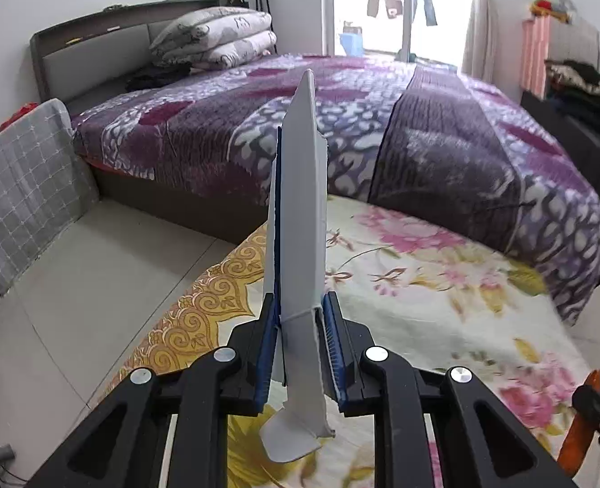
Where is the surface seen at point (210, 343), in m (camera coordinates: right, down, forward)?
(-0.097, 0.109, 0.279)

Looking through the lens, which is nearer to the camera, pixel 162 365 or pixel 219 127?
pixel 162 365

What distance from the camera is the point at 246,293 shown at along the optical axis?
328mm

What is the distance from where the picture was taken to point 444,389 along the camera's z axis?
0.06 metres

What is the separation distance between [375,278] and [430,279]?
0.242ft

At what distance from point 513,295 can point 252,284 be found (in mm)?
356

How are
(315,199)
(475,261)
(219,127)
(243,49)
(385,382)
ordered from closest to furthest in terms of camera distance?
(385,382) → (315,199) → (475,261) → (219,127) → (243,49)

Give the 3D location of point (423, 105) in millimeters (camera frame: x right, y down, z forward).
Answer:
(301, -335, 565)

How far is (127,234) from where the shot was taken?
0.82 metres

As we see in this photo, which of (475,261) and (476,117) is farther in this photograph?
(476,117)

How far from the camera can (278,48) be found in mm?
2116

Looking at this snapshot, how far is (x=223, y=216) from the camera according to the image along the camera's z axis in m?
0.68

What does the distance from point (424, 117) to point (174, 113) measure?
0.62m

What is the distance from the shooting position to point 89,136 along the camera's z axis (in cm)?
73.2

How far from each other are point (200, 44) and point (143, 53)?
441 mm

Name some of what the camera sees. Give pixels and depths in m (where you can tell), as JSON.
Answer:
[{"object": "flattened grey-white cardboard box", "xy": [300, 207]}, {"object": "purple patterned blanket", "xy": [396, 126], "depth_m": 0.463}, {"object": "grey checked cushion", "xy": [15, 189]}]

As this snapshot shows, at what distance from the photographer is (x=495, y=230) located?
37.2cm

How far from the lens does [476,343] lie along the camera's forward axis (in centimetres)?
24.9
